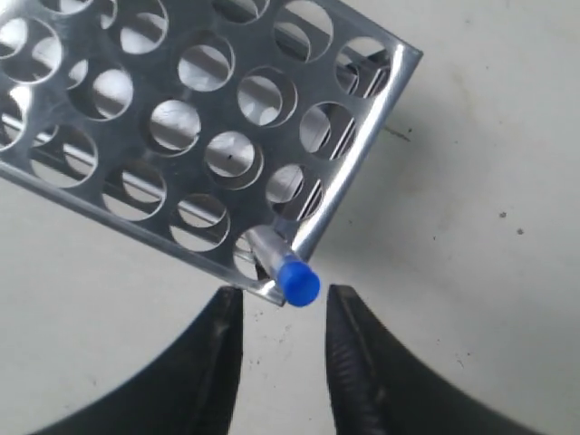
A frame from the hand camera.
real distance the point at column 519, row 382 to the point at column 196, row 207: 254 millimetres.
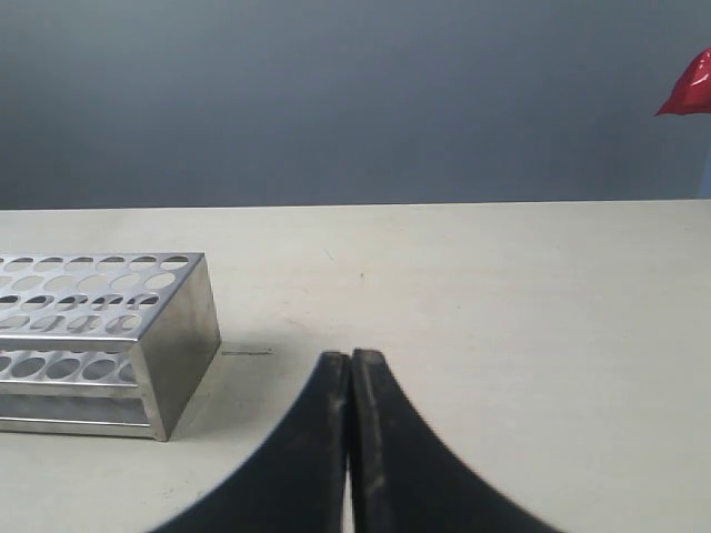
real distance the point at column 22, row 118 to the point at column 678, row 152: 1049 millimetres.
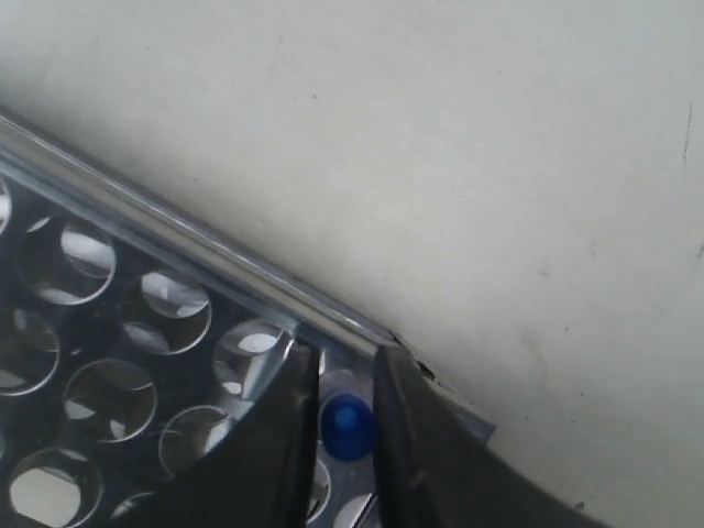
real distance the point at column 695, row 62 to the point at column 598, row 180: 71 millimetres.
